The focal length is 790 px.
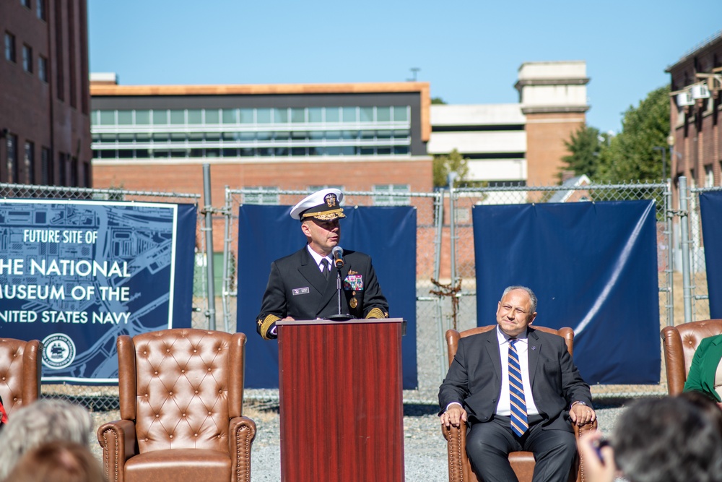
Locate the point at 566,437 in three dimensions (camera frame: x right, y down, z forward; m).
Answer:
(1.27, 1.21, 4.86)

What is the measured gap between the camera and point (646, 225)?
776cm

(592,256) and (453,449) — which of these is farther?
(592,256)

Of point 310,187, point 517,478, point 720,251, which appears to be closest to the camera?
point 517,478

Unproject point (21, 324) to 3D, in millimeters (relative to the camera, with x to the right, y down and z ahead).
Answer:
(-3223, 795, 7484)

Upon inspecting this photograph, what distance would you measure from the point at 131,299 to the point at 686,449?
6.33 meters

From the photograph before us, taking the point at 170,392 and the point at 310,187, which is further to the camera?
the point at 310,187

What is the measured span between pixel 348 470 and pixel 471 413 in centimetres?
125

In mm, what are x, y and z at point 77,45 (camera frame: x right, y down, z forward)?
(-12348, -8494, 34375)

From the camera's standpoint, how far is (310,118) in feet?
163

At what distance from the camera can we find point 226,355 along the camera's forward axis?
5609 millimetres

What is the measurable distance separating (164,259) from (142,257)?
0.20m

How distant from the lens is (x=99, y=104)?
50.0 metres

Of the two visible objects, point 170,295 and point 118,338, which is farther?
point 170,295

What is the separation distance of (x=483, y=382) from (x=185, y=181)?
1806 inches

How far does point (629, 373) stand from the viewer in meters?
7.79

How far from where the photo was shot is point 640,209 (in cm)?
775

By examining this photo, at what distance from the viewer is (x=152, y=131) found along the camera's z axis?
5041 centimetres

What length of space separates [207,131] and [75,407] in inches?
1944

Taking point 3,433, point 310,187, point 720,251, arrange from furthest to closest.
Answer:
point 310,187 > point 720,251 > point 3,433

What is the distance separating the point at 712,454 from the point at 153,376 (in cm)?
422

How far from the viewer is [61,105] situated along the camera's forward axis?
3180 cm

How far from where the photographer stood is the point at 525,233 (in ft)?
25.4
